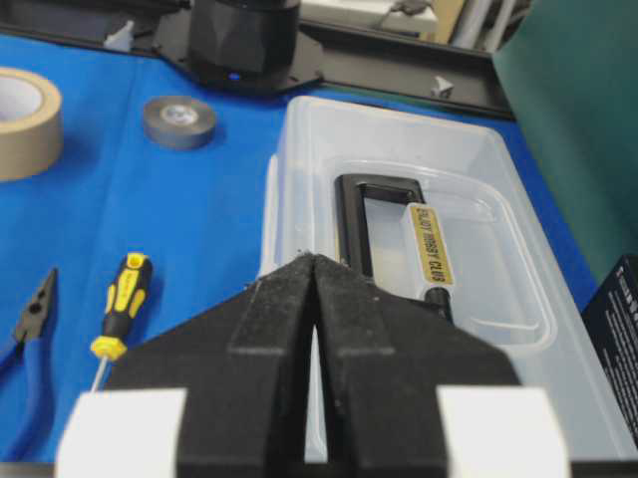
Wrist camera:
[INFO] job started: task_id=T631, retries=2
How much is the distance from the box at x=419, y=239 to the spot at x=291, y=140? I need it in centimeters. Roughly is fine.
11 centimeters

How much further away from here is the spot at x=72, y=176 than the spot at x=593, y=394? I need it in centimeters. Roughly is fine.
18 centimeters

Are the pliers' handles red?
No, they're blue.

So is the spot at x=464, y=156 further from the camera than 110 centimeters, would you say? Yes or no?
No

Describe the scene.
A blue work surface holds some hand tools, two rolls of tape and a large pale grey plastic tray or case with a black-edged item and a yellow label in it. A dark gripper with white pads reaches in from the bottom. A green surface slopes along the right side.

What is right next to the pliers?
A yellow and black screwdriver.

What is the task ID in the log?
The task ID is T631.

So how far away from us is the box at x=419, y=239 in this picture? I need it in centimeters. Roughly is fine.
42 centimeters

